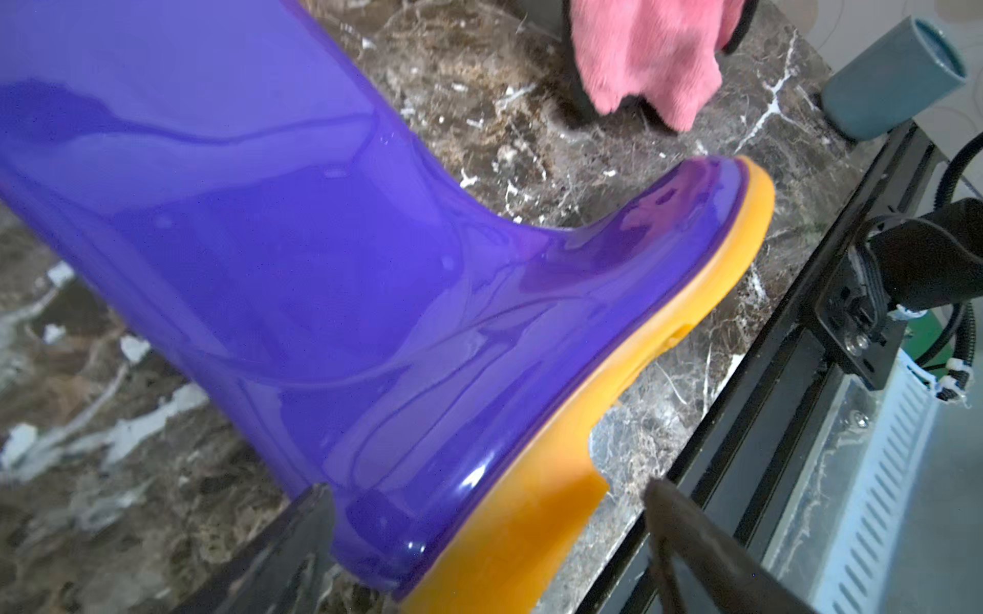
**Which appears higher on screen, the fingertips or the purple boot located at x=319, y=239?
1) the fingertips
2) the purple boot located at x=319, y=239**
2)

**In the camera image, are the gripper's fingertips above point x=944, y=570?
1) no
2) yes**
2)

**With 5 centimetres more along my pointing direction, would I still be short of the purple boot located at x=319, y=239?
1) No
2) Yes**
2)

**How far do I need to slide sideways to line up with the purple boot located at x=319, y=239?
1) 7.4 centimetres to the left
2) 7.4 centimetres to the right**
1)

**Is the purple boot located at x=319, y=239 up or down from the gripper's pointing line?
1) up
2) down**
1)

